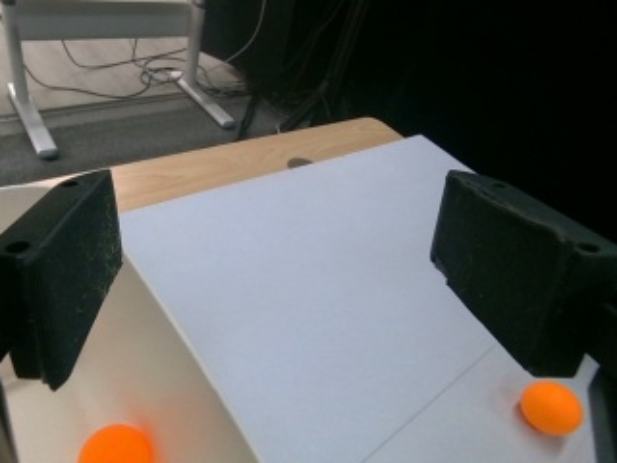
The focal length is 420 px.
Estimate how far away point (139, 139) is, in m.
1.754
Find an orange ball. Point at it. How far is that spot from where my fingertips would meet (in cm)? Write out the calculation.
Where the fingertips would meet: at (268, 213), depth ≈ 10.8 cm
Orange ball: at (550, 402), depth ≈ 32.5 cm
Ahead = object depth - fingertip depth = 32.5 - 10.8 = 21.7 cm
Right of the fingertips ≈ 23.0 cm
Down from the fingertips ≈ 13.8 cm
Total distance = sqrt(ahead^2 + right^2 + down^2) = sqrt(21.7^2 + 23.0^2 + 13.8^2) = 34.5 cm
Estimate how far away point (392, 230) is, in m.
0.499
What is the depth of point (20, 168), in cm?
146.4
